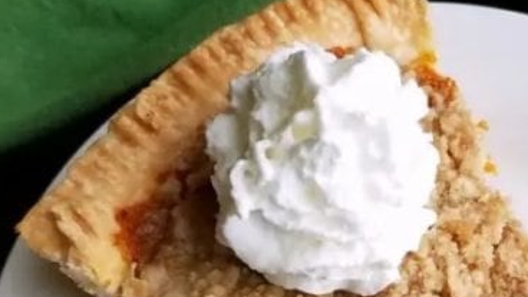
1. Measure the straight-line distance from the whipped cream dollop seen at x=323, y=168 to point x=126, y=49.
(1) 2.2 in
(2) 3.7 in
2
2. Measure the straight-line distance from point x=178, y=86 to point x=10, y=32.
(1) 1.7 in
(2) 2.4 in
2
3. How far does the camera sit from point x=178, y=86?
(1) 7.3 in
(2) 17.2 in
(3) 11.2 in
2
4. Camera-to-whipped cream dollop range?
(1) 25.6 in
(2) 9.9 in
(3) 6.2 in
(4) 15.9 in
4
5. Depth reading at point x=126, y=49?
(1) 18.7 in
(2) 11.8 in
1
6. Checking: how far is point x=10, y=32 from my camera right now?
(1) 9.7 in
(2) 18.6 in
2
